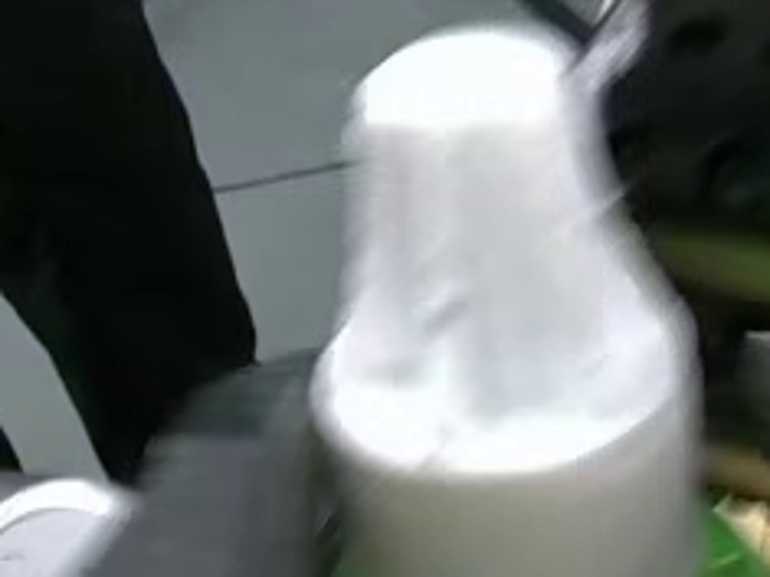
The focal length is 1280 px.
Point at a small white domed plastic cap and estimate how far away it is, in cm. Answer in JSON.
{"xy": [506, 388], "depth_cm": 8.7}
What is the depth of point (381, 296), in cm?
8.9
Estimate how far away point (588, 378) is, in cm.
8.9
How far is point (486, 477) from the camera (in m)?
0.085
